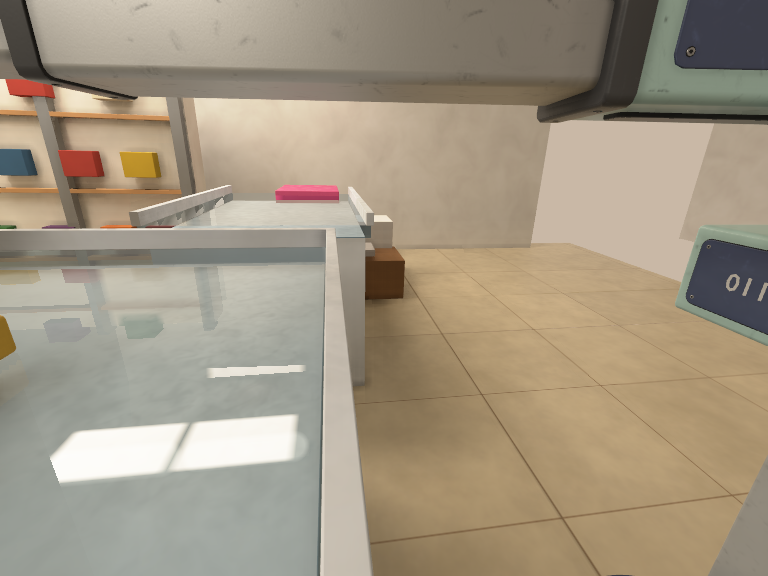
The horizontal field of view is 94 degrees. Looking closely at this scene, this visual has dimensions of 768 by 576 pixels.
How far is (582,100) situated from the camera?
0.204m

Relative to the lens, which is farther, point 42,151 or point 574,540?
point 42,151

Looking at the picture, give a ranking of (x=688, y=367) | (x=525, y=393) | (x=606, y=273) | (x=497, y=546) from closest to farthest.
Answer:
1. (x=497, y=546)
2. (x=525, y=393)
3. (x=688, y=367)
4. (x=606, y=273)

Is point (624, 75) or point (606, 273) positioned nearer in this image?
point (624, 75)

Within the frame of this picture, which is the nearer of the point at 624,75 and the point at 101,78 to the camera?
the point at 624,75

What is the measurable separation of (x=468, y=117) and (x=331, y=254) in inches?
145.43

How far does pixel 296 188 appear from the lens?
2.568 m

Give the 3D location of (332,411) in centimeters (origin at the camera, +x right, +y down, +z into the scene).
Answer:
(-4.0, 9.5, 27.5)

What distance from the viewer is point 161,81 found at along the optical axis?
0.667 ft

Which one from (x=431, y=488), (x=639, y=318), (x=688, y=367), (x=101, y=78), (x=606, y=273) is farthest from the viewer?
(x=606, y=273)

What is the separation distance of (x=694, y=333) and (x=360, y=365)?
217.2 centimetres

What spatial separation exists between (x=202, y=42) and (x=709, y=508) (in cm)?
164.9

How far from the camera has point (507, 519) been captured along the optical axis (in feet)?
3.467

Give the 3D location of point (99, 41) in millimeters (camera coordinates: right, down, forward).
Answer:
(-150, -130, 188)

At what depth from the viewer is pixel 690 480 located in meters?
1.203

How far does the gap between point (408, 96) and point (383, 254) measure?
99.74 inches

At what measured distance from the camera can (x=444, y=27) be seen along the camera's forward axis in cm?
18.2

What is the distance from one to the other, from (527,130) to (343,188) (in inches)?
83.96

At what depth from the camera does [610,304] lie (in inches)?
106.29

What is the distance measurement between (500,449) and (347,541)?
51.24 inches

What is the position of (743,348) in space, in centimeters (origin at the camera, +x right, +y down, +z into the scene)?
(210.4, 35.4, 209.1)

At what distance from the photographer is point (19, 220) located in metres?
2.736

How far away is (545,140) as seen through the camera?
4.017 metres
